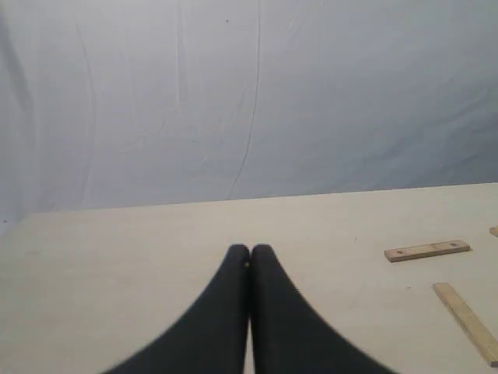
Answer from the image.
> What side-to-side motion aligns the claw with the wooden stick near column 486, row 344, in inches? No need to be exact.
right by 9
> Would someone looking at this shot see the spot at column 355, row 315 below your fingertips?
yes
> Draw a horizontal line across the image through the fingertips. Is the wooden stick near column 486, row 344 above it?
no
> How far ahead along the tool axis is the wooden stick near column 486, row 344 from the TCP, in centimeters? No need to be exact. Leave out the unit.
18
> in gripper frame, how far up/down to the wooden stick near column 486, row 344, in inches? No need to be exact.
down by 8
